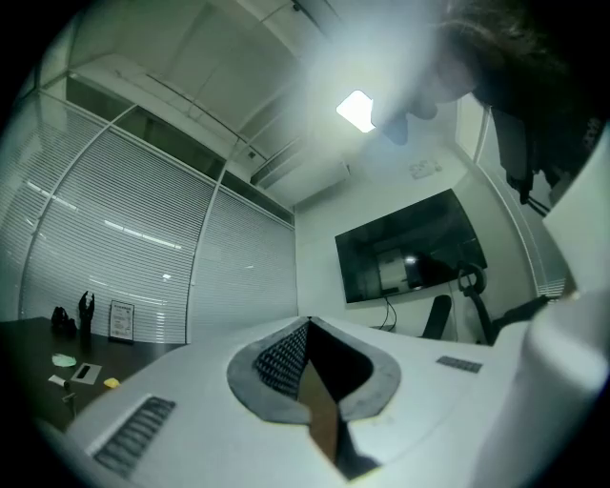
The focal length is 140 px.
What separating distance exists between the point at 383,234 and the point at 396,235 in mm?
115

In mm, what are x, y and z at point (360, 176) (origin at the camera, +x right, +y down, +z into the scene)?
(802, -1049, 2004)

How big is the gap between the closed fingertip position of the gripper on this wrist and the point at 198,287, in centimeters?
125.9

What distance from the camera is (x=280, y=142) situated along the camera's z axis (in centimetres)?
196.4

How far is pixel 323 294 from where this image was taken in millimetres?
1710

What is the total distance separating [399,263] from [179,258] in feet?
5.877

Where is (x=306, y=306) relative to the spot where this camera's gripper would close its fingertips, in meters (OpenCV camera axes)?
(-0.031, 0.741, 1.672)

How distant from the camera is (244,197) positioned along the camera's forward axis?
1.601m

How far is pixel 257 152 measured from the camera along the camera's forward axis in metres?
2.056

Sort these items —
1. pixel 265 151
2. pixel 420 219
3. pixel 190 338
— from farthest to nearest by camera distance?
pixel 265 151, pixel 420 219, pixel 190 338

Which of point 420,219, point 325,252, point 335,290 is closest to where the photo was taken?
point 420,219

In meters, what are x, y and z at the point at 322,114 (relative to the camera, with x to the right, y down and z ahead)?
(0.135, -1.227, 1.072)

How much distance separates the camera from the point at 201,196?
3.816ft

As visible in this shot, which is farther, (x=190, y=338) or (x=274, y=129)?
(x=274, y=129)

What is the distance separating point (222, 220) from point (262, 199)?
2.461 ft

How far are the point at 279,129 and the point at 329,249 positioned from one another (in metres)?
1.901

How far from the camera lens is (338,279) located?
5.460 ft

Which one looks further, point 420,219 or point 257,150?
point 257,150

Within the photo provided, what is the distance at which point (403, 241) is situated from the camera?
3.680 ft

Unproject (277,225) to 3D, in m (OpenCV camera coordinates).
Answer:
(-0.432, -0.285, 2.009)

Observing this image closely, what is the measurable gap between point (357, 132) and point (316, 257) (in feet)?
6.551

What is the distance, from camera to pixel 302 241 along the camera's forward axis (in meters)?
2.179

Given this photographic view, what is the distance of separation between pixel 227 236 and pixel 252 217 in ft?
1.426

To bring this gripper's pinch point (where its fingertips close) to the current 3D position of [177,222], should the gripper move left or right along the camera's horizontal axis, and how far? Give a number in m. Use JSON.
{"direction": "left", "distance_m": 1.080}

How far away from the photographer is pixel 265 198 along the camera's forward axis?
6.439ft

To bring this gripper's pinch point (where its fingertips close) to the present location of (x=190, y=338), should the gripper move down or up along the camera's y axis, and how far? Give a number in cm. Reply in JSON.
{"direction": "down", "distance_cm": 63.7}

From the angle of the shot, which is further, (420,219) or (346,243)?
(346,243)
